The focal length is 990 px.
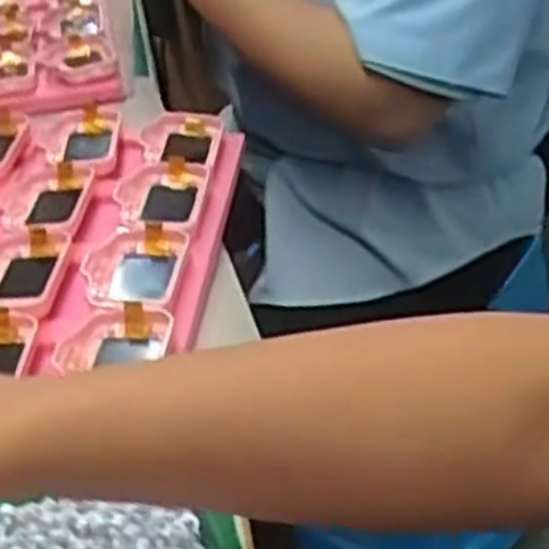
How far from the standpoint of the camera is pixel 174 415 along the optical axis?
14.01 inches

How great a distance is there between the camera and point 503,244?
3.238ft

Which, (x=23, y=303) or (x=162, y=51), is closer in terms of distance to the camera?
(x=23, y=303)

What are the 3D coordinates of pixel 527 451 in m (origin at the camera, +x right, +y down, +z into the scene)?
(0.093, 0.065, 0.371)

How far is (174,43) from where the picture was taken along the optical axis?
5.915ft

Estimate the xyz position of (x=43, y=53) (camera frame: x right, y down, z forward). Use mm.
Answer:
(-219, -209, 937)

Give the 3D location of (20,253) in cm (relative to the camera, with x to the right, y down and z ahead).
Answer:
(-16.7, -1.4, 64.5)

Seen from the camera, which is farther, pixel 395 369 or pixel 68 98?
pixel 68 98

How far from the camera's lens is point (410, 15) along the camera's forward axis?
0.781 metres

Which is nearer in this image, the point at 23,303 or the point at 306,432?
the point at 306,432

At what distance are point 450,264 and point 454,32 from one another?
250 millimetres

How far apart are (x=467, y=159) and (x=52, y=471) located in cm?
65.9

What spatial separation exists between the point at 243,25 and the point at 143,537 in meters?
0.559

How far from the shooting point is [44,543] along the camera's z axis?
1.449ft

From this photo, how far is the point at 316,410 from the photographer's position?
36.2 centimetres

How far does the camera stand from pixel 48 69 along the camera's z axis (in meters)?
0.892

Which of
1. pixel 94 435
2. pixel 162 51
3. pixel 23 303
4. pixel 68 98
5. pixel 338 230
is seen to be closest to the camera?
pixel 94 435

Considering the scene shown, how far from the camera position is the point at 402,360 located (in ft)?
1.205

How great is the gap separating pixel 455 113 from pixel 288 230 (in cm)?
19.7

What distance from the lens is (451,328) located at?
38.7 centimetres

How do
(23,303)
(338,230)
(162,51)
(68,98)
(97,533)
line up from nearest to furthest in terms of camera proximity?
1. (97,533)
2. (23,303)
3. (68,98)
4. (338,230)
5. (162,51)

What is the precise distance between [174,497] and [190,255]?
0.283 meters

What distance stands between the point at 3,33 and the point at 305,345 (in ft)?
2.377
